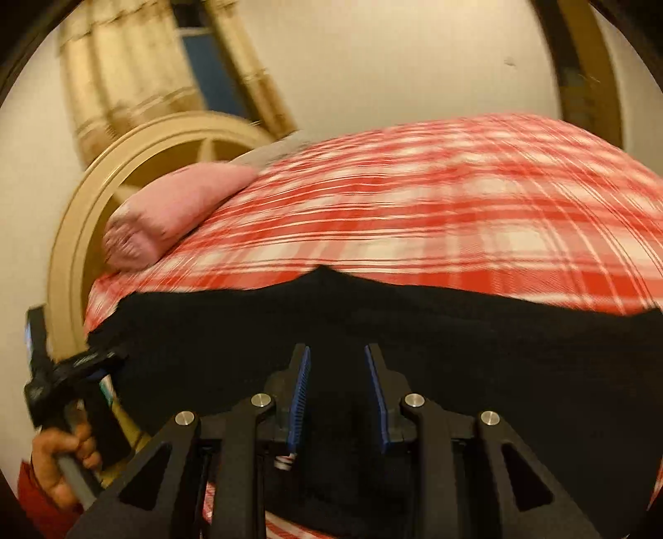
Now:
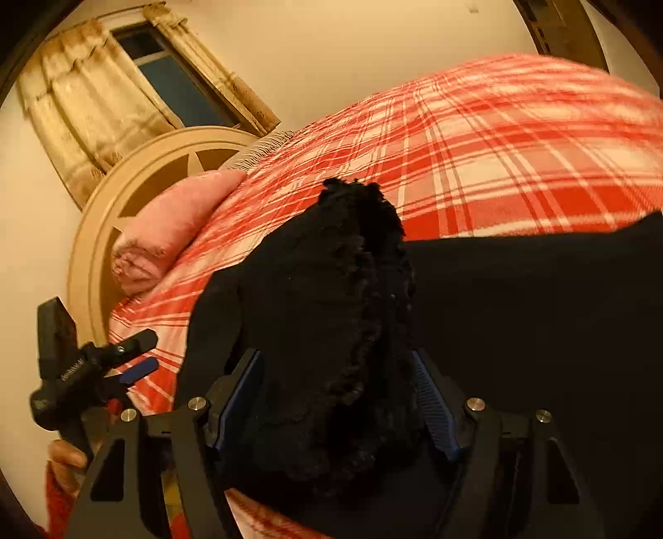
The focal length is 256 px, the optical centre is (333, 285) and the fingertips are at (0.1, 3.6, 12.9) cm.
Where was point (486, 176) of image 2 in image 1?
[529, 246]
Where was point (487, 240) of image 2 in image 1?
[533, 304]
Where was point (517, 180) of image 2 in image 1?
[554, 257]
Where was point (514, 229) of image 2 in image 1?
[552, 299]
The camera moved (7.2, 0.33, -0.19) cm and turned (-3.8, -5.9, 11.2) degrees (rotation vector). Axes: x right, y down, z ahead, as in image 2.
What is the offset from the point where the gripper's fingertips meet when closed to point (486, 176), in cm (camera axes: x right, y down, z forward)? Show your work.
Match in image 1: (529, 246)
Lens distortion: too large to triangulate
Estimated depth ≈ 17.8 cm
Right of the camera ≈ 13.3 cm
Down from the camera ≈ -9.5 cm
Offset = (right, down, depth) - fingertips = (13.3, -9.5, 17.8) - (0.1, 3.6, 12.9) = (13.2, -13.1, 4.9) cm
Between the fingers? no
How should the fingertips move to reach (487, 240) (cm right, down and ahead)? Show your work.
Match in image 1: (533, 304)
Lens distortion: too large to triangulate
Estimated depth ≈ 13.2 cm
Right of the camera ≈ 9.2 cm
Down from the camera ≈ -2.7 cm
Offset = (right, down, depth) - fingertips = (9.2, -2.7, 13.2) - (0.1, 3.6, 12.9) = (9.1, -6.3, 0.3) cm
Between the fingers? no
